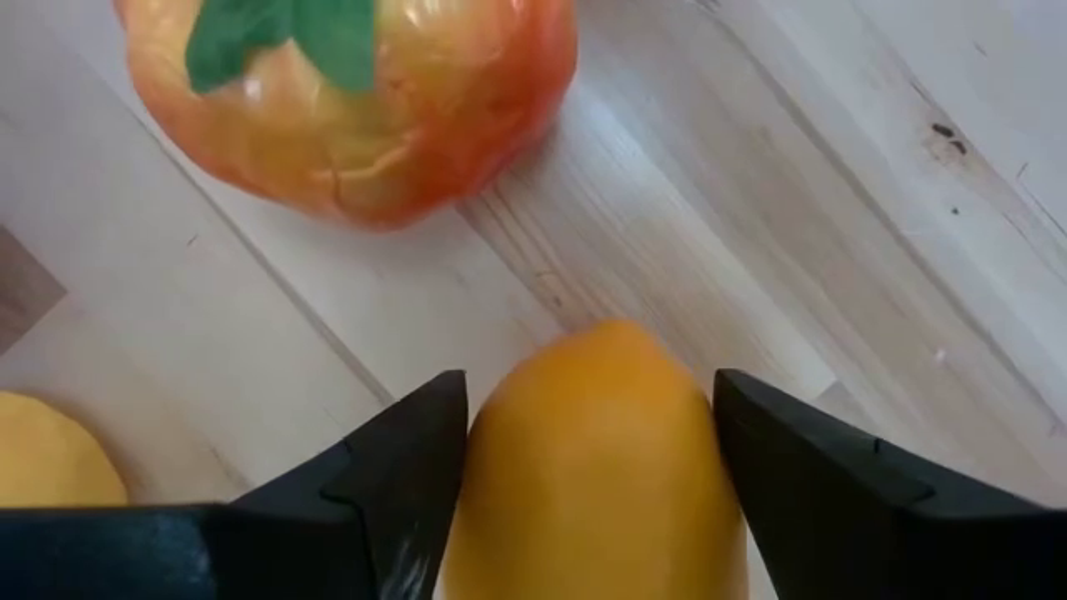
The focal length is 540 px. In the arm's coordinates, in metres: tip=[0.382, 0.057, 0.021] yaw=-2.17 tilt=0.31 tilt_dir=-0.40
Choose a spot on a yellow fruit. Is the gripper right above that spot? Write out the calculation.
Yellow fruit: at (597, 514)
Going straight down, the gripper lands at: (595, 400)
Gap right in the picture: about 0.000 m
Gap up in the picture: about -0.012 m
Picture right, in the arm's axes = (cos(yaw), sin(yaw)) = (cos(-2.17), sin(-2.17)) = (-0.564, -0.826)
Picture up, in the arm's axes = (-sin(yaw), cos(yaw)) = (0.826, -0.564)
Move = gap right * picture right + gap up * picture up = 0.000 * (-0.564, -0.826) + (-0.012) * (0.826, -0.564) = (-0.010, 0.007) m
Goal = tip + move = (0.382, 0.057) + (-0.010, 0.007) = (0.372, 0.064) m
Distance to move = sqrt((-0.010)^2 + 0.007^2) = 0.012 m
Lined up (within 0.02 m)? 0.012 < 0.02, so yes
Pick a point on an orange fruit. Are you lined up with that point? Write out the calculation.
Orange fruit: at (364, 157)
Going straight down, the gripper lands at: (595, 400)
Gap right in the picture: about -0.037 m
Gap up in the picture: about 0.043 m
Picture right, in the arm's axes = (cos(yaw), sin(yaw)) = (cos(-2.17), sin(-2.17)) = (-0.564, -0.826)
Picture up, in the arm's axes = (-sin(yaw), cos(yaw)) = (0.826, -0.564)
Move = gap right * picture right + gap up * picture up = -0.037 * (-0.564, -0.826) + 0.043 * (0.826, -0.564) = (0.056, 0.006) m
Goal = tip + move = (0.382, 0.057) + (0.056, 0.006) = (0.438, 0.063) m
Distance to move = sqrt(0.056^2 + 0.006^2) = 0.056 m
Lined up (within 0.02 m)? 0.056 >= 0.02, so no
